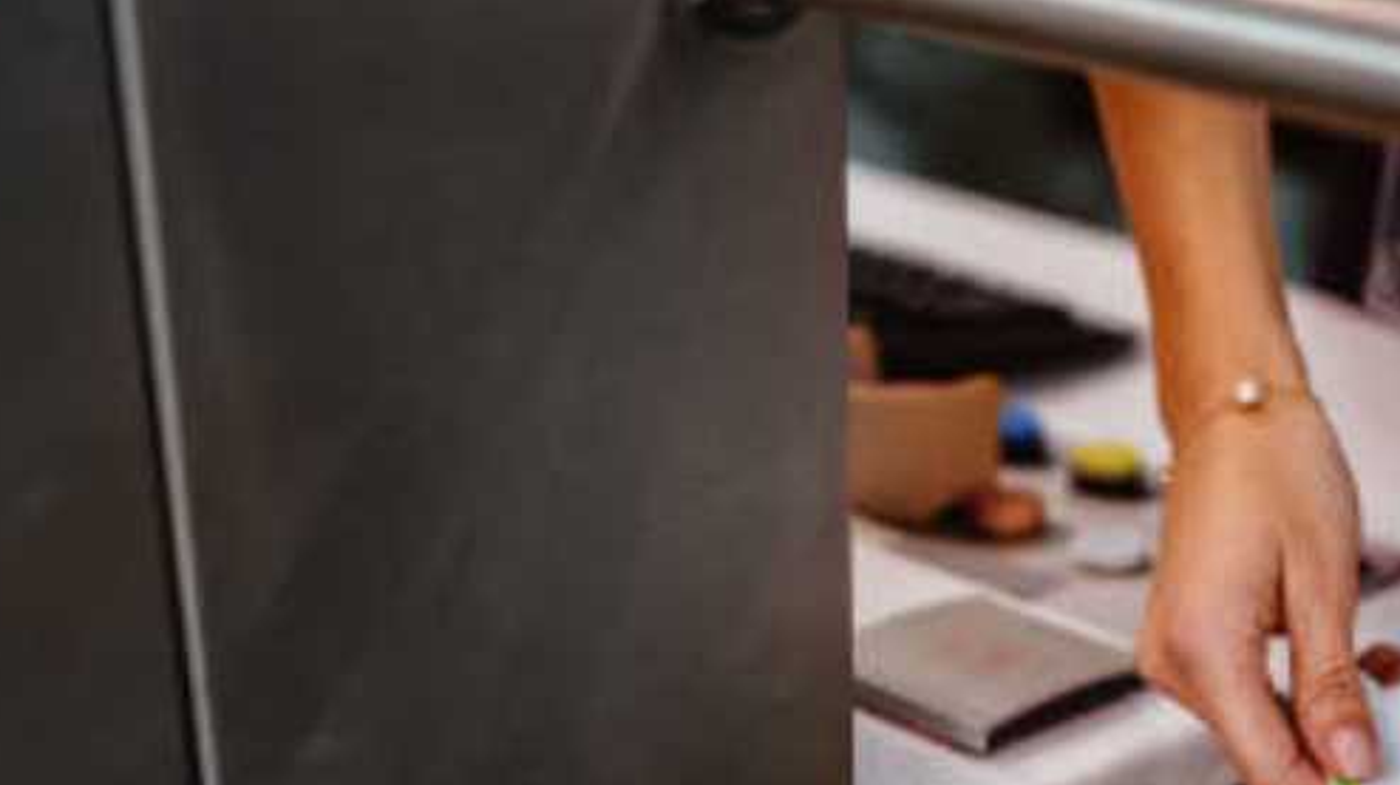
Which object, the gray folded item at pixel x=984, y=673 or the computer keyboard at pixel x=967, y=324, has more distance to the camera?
The computer keyboard is more distant.
